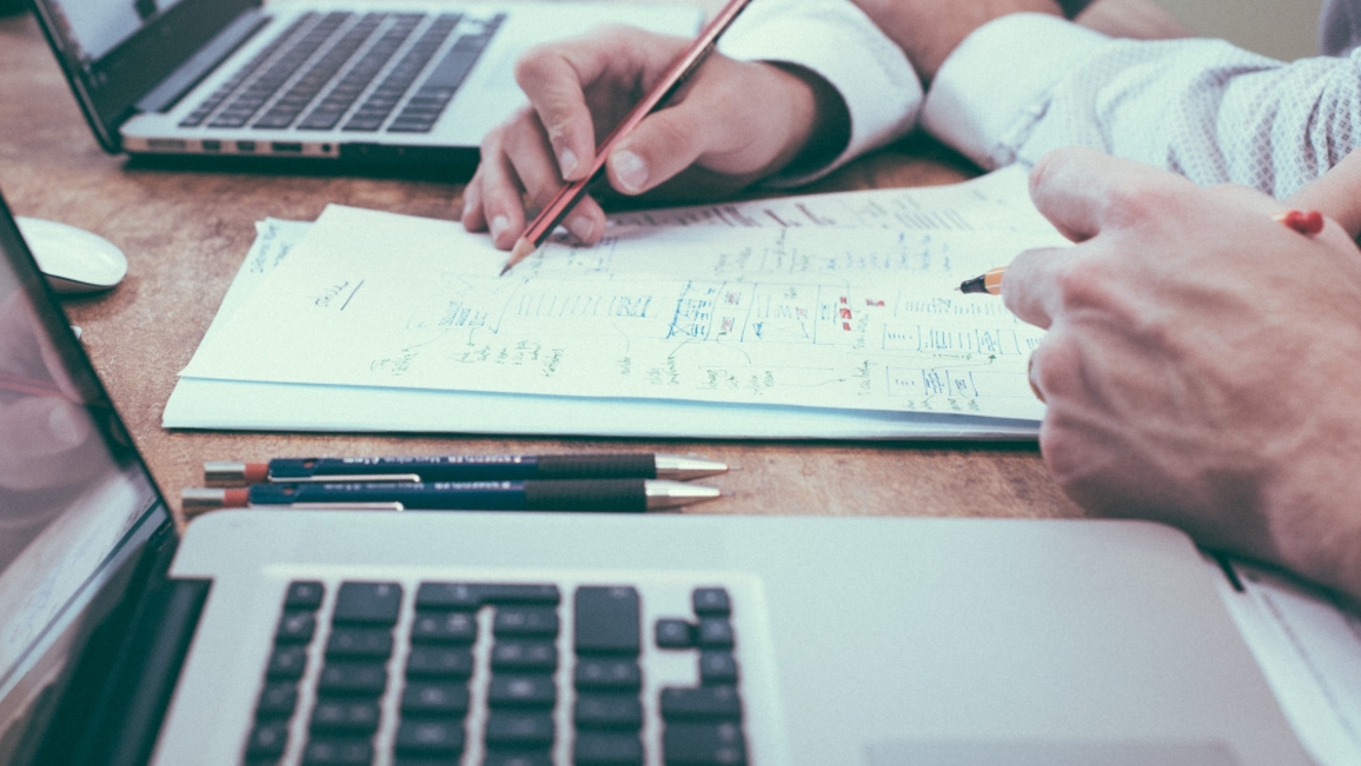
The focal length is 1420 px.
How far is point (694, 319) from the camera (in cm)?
42.2
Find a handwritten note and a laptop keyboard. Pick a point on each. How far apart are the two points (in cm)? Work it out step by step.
Handwritten note: at (660, 307), depth ≈ 42.9 cm
Laptop keyboard: at (351, 75), depth ≈ 59.2 cm
Offset across the image ≈ 14.4 cm
Depth offset = 59.2 - 42.9 = 16.3 cm
Total distance = √(offset across the image² + depth offset²) = √(14.4² + 16.3²) = 21.7 cm
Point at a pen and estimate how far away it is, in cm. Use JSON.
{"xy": [465, 494], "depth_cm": 35.4}
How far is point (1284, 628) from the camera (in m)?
0.321
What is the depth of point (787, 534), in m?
0.333
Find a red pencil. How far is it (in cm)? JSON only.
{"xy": [638, 118], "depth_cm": 48.2}
